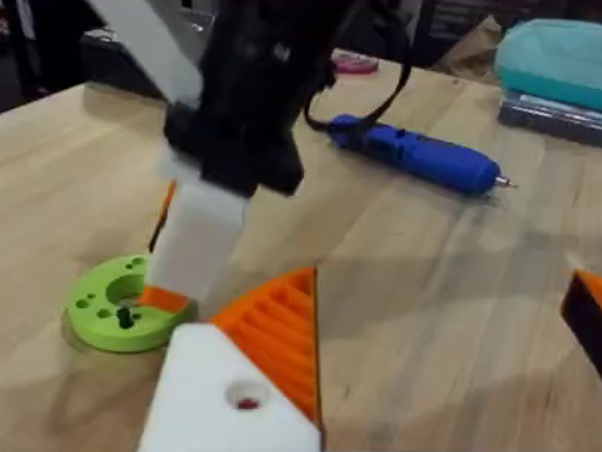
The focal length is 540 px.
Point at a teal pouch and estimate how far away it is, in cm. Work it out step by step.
Pixel: (599, 67)
Edge pixels: (580, 105), (598, 24)
Size in pixels = √((598 − 580)² + (105 − 24)²) = 83 px
True size ≈ 11.6 cm
Depth = focal length × true size / size in pixels = 540 × 11.6 / 83 = 75.5 cm
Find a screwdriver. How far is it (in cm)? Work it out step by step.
Pixel: (445, 163)
Edge pixels: (362, 133), (508, 186)
Size in pixels = √((508 − 362)² + (186 − 133)²) = 155 px
True size ≈ 17.8 cm
Depth = focal length × true size / size in pixels = 540 × 17.8 / 155 = 62.0 cm
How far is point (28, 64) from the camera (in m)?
2.384
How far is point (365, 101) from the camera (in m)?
0.790
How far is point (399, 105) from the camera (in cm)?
78.7
